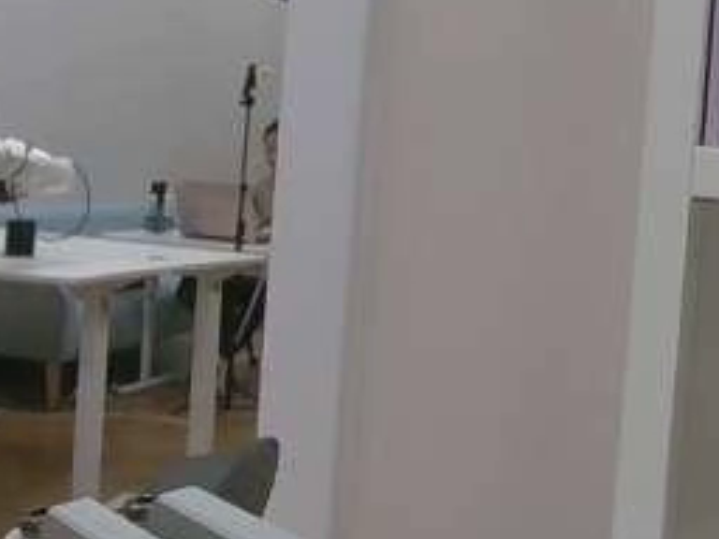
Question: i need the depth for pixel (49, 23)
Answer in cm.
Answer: 475.6

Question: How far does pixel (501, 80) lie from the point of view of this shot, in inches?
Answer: 25.2

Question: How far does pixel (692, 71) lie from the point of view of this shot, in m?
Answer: 0.374

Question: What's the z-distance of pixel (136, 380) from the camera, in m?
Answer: 4.653

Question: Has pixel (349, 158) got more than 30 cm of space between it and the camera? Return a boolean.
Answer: true

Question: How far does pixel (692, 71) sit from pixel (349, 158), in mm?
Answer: 312

